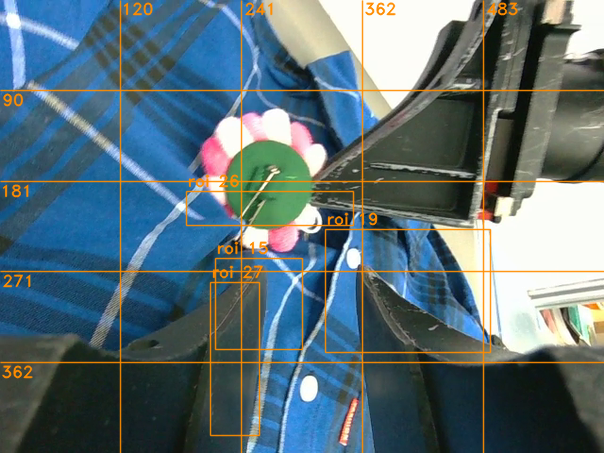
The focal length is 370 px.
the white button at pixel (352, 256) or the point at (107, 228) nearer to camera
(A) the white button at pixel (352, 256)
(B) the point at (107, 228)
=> (B)
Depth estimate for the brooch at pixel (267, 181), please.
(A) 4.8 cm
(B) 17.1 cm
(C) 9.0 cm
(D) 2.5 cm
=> (B)
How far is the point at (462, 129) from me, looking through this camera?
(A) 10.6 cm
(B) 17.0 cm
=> (B)
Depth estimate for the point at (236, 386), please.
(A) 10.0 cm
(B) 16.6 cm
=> (A)
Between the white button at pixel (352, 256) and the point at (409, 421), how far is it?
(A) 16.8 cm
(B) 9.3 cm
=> (A)
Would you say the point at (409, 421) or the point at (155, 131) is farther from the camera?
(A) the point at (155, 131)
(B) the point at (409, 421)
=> (A)
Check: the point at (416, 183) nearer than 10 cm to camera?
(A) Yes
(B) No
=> (B)
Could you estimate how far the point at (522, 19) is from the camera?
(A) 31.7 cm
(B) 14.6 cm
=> (B)
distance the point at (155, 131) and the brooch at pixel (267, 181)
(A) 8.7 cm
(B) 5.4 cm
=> (B)
